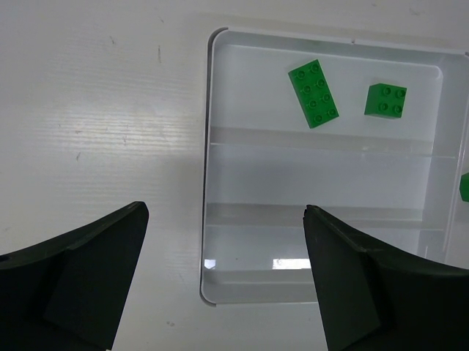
To set a cup down right next to the green brick near (x=308, y=80), which side of the image should it go on, left or right? right
To get the green brick near (x=308, y=80) more centred, should the arm rotate the camera a bit right? yes
In the camera image, which side of the small green four-stud lego near (x=464, y=197), right or left, is the one nearer the gripper? left
If the frame stays fixed, which way must the picture move to put the small green four-stud lego near (x=464, y=197) in the centre, left or right? left
